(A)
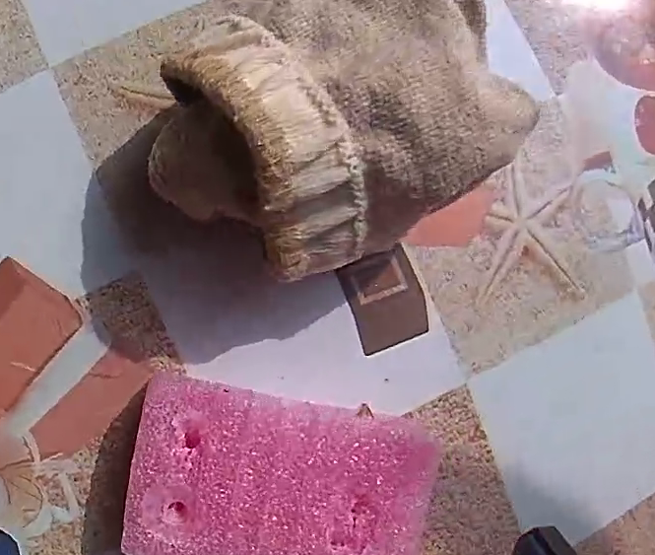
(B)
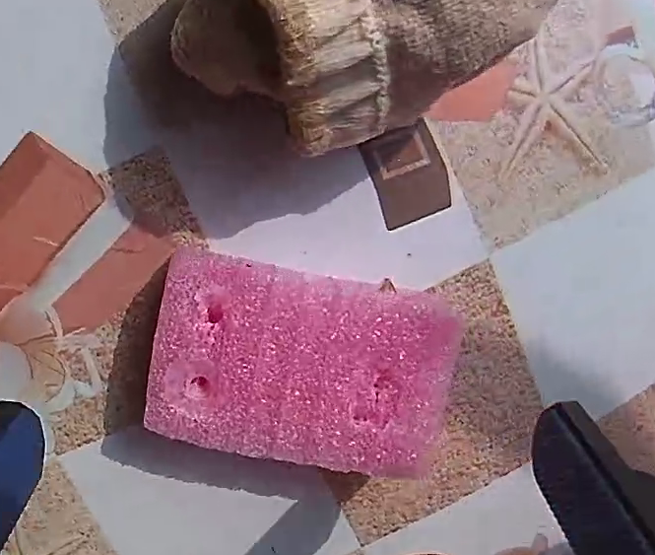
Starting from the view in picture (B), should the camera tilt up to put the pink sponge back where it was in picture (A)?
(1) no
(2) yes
2
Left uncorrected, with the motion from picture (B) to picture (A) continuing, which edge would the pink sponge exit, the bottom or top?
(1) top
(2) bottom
2
